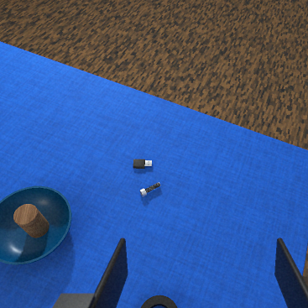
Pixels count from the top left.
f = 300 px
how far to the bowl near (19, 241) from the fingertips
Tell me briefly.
I'd put it at 14.6 inches.
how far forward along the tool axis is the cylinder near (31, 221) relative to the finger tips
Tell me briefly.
8.2 inches or so.
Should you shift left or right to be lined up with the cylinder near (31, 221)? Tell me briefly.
The cylinder near (31, 221)? left.
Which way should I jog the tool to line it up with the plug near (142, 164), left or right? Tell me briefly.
I'm going with left.
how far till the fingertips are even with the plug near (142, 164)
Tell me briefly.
Approx. 13.6 inches.
